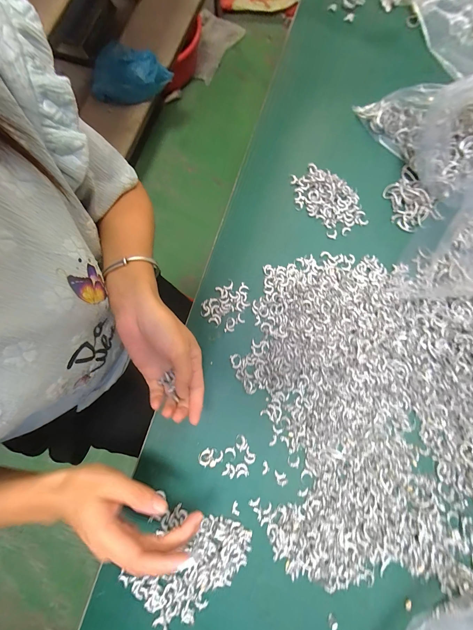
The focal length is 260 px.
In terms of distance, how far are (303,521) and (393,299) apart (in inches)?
11.53

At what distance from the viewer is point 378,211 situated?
1.261 feet

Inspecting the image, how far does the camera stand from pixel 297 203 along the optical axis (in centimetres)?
37.6

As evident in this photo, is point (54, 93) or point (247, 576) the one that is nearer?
point (54, 93)

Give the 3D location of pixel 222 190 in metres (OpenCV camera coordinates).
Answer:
(-0.058, -0.526, 1.102)

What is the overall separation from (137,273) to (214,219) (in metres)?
0.94

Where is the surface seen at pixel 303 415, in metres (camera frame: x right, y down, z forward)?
(0.083, 0.124, 0.322)

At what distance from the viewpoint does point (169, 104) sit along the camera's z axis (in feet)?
4.04

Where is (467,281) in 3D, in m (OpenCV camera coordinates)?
(0.307, -0.045, 0.347)

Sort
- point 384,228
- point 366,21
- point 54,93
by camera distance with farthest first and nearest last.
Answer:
point 366,21
point 384,228
point 54,93

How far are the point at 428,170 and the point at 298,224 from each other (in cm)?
19.2

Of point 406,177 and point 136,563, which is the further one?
point 406,177

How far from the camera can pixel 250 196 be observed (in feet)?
1.36

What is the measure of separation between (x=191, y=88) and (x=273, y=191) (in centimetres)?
127.5

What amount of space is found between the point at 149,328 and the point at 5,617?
1.36 metres

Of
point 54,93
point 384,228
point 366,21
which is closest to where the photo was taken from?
point 54,93

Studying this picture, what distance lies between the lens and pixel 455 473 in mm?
313

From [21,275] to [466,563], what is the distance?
53.8 cm

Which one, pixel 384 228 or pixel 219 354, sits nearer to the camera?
pixel 219 354

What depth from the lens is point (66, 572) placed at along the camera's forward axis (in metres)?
0.88

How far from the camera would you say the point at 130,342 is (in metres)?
0.27

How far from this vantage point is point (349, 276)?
355 mm

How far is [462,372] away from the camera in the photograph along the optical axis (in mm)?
319
